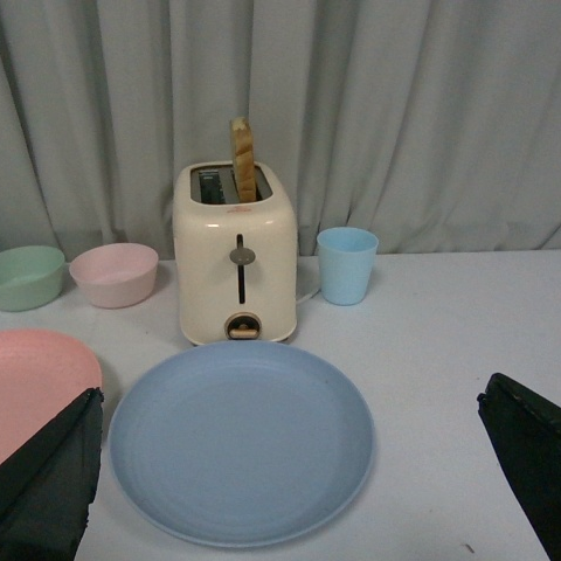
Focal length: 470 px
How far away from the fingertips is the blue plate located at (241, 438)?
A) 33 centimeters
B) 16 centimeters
A
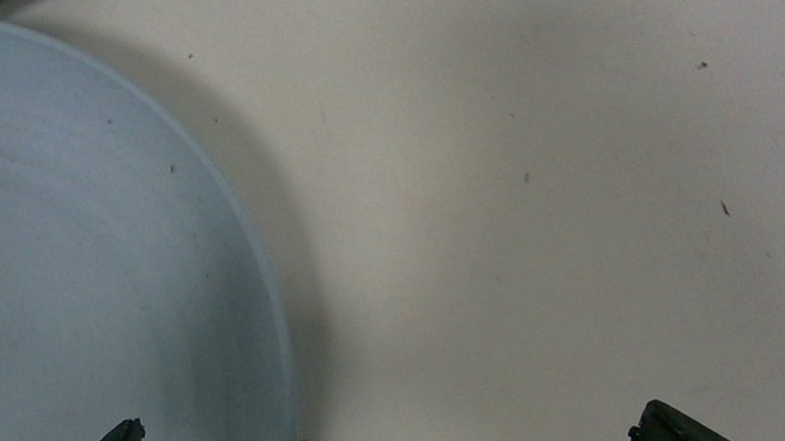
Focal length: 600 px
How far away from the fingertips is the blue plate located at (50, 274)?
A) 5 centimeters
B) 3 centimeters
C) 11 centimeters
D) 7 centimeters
C
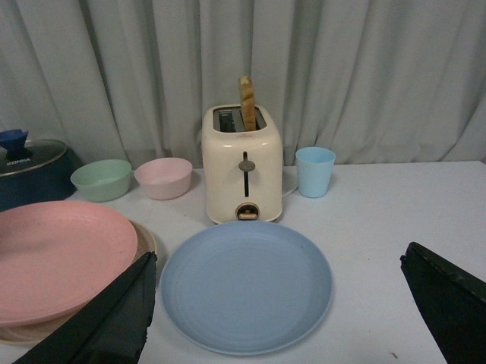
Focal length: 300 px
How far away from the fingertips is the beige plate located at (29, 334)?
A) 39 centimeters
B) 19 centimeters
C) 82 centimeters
A
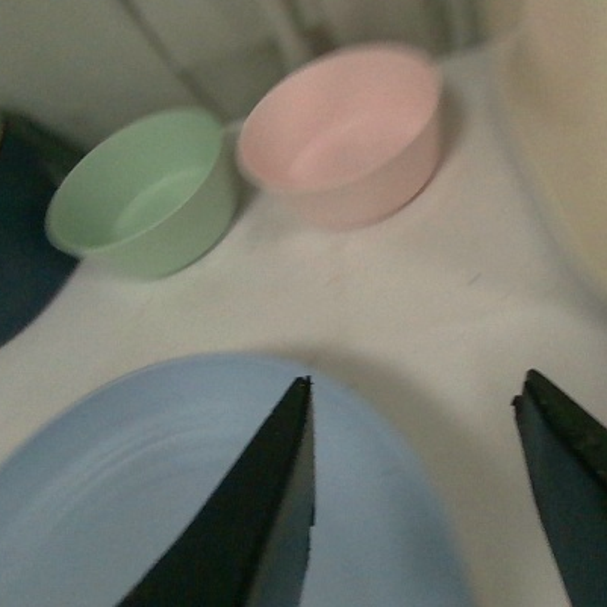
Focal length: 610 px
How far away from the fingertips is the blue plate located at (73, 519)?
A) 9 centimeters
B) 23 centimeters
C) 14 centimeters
B
